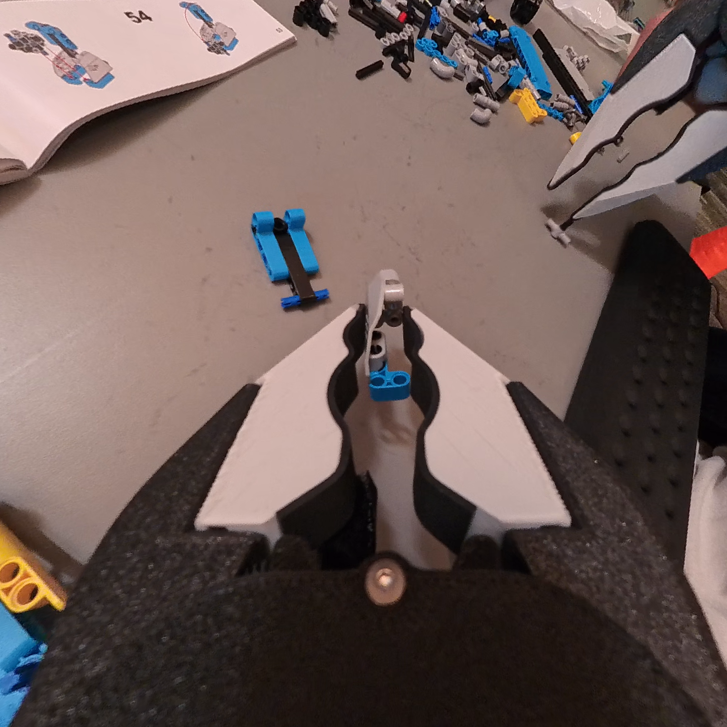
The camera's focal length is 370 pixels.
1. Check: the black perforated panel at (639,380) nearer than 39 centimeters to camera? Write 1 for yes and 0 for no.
1
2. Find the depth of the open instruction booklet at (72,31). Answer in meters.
About 0.168 meters.
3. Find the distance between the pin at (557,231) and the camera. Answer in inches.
Around 10.8 inches.
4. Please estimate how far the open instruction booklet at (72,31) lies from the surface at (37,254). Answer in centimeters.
About 11.0 centimeters, straight-line.
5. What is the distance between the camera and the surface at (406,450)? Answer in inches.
It's roughly 7.1 inches from the lens.
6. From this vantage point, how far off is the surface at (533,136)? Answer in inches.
Its depth is about 12.4 inches.
